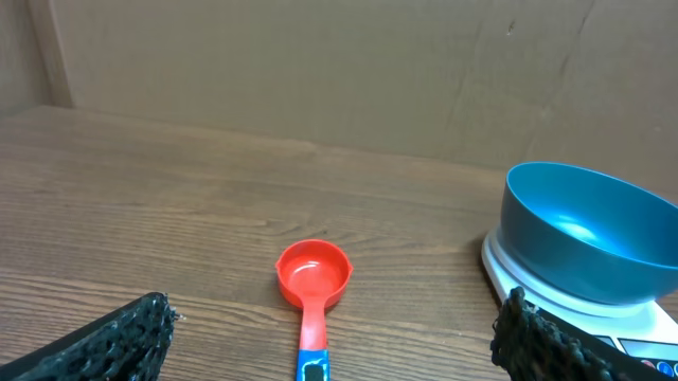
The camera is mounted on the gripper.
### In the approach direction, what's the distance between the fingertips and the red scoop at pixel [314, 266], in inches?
7 inches

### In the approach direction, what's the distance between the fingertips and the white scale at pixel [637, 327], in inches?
6 inches

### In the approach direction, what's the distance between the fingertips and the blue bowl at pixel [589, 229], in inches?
10 inches

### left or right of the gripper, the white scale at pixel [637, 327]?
right

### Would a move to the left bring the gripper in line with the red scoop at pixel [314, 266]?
yes

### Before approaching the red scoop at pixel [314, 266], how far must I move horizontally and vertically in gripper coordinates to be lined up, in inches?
left by 1 inch, down by 5 inches

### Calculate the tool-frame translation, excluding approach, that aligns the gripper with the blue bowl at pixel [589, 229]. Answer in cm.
right by 28 centimetres, down by 13 centimetres

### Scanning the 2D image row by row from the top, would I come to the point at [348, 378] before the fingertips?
no

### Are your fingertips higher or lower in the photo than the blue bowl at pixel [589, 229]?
lower

